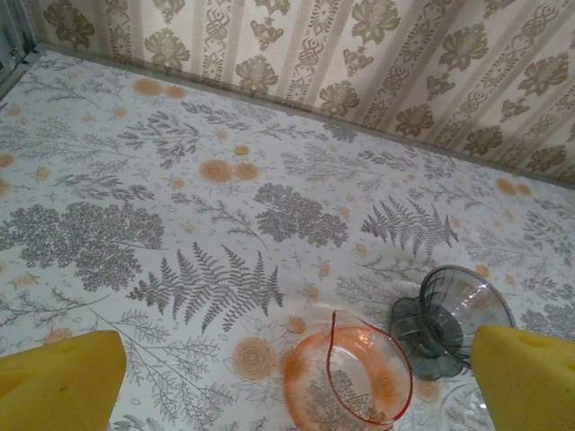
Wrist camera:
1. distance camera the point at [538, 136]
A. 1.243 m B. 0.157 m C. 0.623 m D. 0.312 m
C. 0.623 m
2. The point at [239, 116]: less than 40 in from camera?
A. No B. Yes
B. Yes
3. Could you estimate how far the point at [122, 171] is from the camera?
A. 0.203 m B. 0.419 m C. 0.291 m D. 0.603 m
B. 0.419 m
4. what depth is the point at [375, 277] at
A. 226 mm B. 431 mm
B. 431 mm
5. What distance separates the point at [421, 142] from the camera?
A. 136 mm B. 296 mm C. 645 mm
C. 645 mm
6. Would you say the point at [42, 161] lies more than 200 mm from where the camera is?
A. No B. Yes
B. Yes
